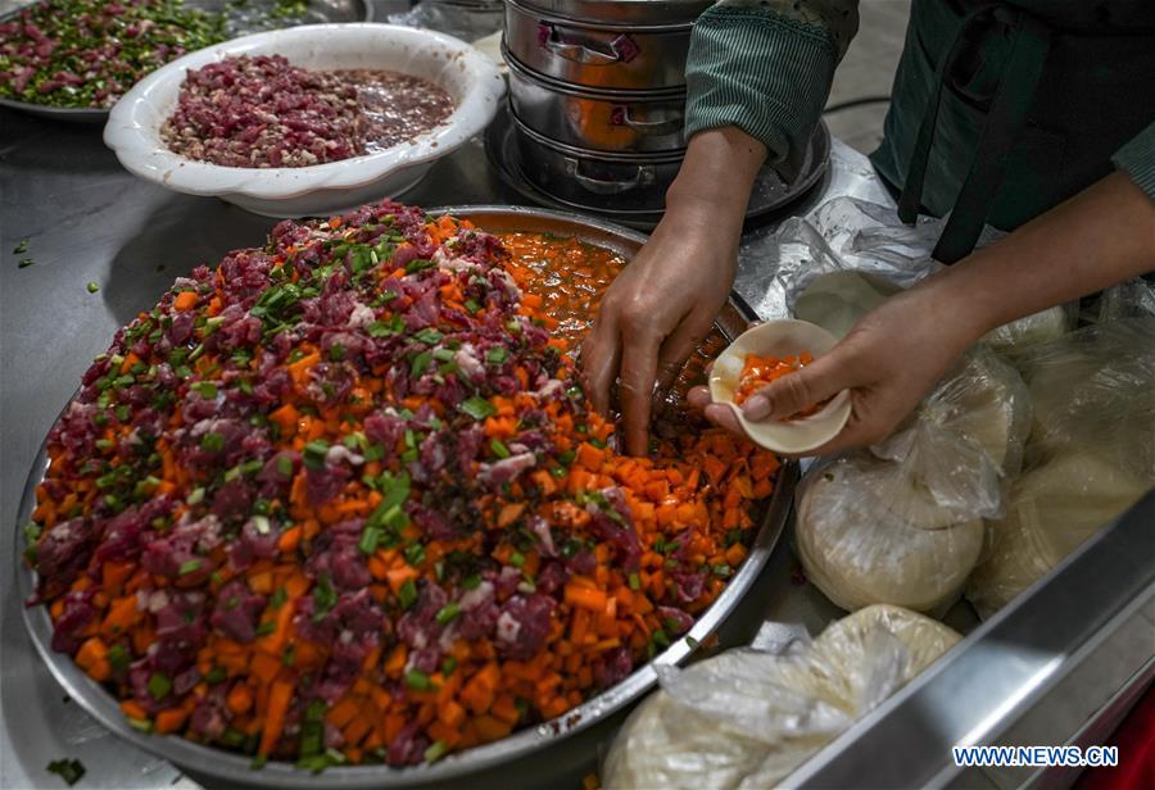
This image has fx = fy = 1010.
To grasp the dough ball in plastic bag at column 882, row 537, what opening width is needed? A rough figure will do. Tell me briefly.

Roughly 11 cm.

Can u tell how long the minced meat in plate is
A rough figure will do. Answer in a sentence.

I'd put the minced meat in plate at 26 cm.

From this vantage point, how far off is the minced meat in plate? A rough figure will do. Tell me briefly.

About 90 cm.

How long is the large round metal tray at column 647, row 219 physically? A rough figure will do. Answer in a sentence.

It's about 30 cm long.

